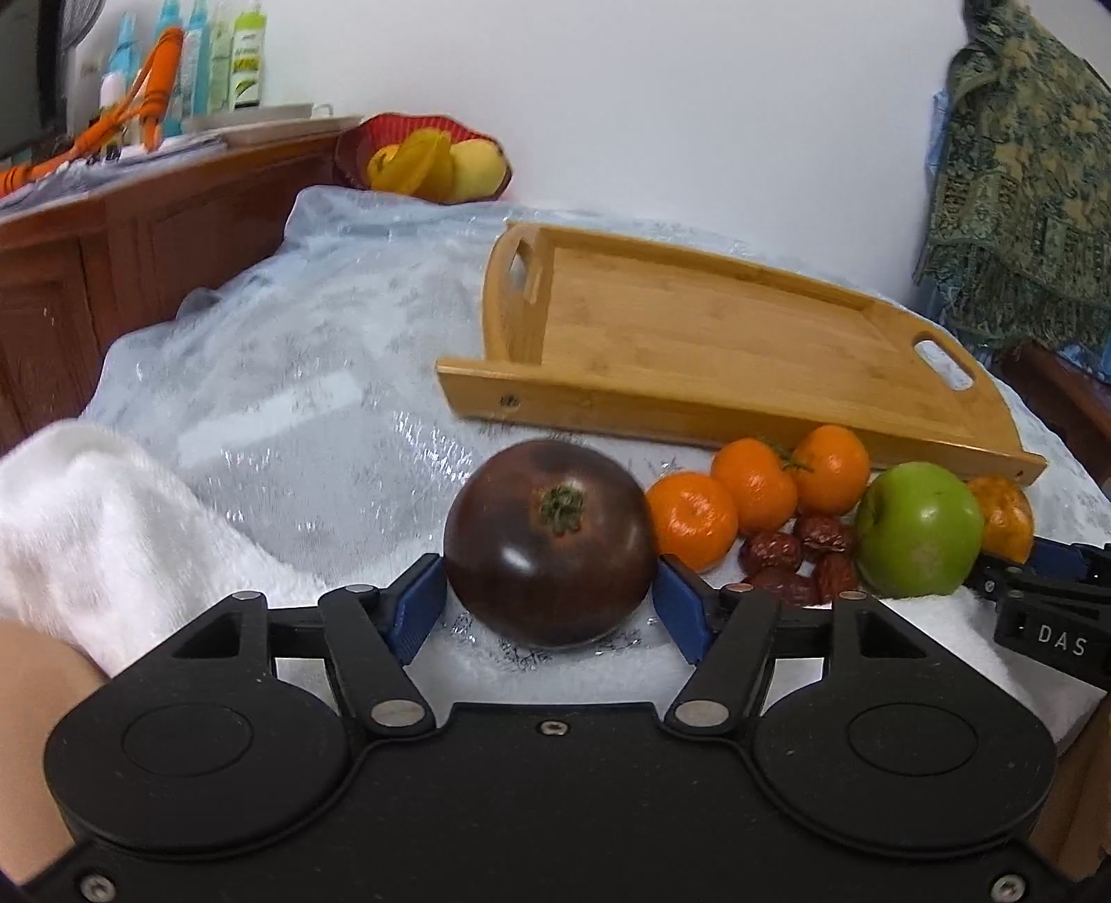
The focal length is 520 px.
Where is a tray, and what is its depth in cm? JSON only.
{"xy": [603, 333], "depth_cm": 29.0}
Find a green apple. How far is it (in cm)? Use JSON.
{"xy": [920, 522], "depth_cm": 15.5}
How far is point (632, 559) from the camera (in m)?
0.132
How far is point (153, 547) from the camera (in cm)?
11.4
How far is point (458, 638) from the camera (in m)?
0.146
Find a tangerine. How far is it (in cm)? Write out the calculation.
Location: (692, 509)
Opposite edges: (683, 471), (706, 569)
Size in pixels = sqrt((706 - 683)^2 + (569 - 471)^2) = 101 px
Real size ≈ 3.5 cm
Distance = focal length * real size / size in pixels = 520 * 3.5 / 101 = 18.0 cm
